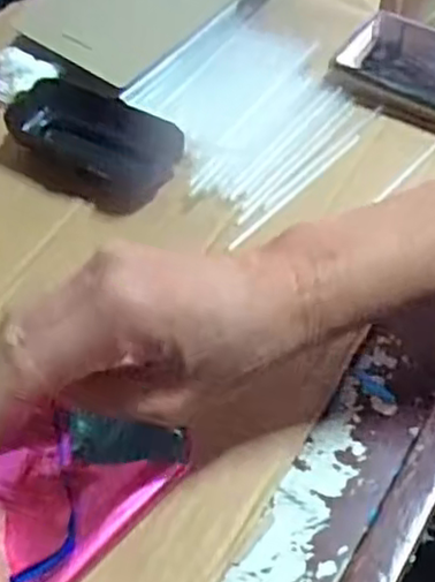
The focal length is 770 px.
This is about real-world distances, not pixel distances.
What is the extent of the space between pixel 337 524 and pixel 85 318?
0.154m

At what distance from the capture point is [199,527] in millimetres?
339

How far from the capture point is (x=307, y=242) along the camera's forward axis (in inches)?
12.76

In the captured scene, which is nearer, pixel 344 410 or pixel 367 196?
pixel 344 410

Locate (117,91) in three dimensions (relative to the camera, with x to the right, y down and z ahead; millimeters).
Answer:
(-64, -127, 500)

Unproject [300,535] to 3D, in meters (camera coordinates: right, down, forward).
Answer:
(0.038, 0.110, 0.341)

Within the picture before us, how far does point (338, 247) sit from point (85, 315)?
4.30 inches

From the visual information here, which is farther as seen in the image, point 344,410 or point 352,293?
point 344,410

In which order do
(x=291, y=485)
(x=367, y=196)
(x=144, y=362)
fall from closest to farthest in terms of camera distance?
(x=144, y=362), (x=291, y=485), (x=367, y=196)

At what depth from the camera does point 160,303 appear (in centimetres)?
28.4

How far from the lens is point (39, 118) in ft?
1.608

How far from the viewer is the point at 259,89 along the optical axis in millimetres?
504

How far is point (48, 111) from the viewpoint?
0.491 meters

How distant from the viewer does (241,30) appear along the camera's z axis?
53.7cm

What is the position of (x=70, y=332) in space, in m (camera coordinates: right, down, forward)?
(-0.054, 0.015, 0.283)

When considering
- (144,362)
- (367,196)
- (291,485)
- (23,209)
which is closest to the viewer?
(144,362)

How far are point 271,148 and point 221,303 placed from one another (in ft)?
0.680

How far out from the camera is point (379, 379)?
0.392m

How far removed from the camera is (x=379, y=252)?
0.316 metres

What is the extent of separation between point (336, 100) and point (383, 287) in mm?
227

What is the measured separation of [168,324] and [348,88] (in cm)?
28.3

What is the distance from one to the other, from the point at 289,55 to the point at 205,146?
4.32 inches

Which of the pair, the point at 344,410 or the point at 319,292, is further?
the point at 344,410
